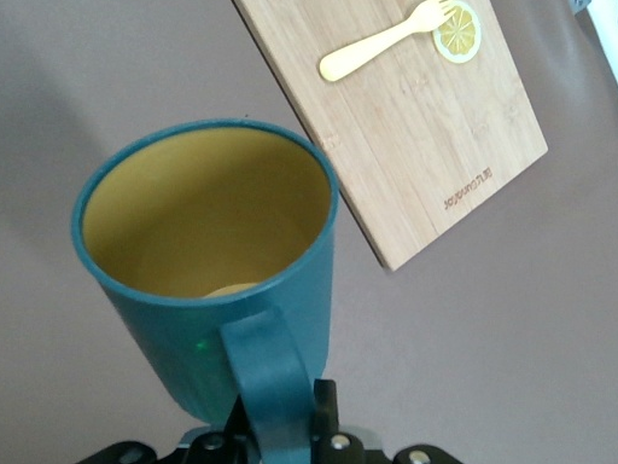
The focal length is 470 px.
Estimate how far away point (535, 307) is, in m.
0.568
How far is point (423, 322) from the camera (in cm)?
50.8
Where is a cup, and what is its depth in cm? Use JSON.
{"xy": [202, 227], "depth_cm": 18.6}
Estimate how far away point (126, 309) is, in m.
0.126
